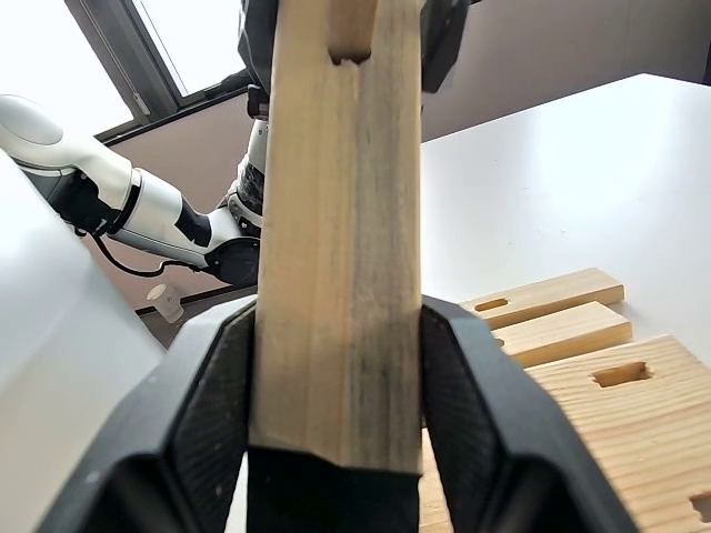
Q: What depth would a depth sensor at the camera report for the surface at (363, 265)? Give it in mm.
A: 83
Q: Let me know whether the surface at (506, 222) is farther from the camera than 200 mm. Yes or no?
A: Yes.
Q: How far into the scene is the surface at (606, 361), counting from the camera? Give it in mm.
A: 246
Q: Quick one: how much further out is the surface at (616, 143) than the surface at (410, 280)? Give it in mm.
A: 426
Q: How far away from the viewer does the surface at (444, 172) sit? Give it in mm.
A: 628
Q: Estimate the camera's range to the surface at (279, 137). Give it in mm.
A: 89
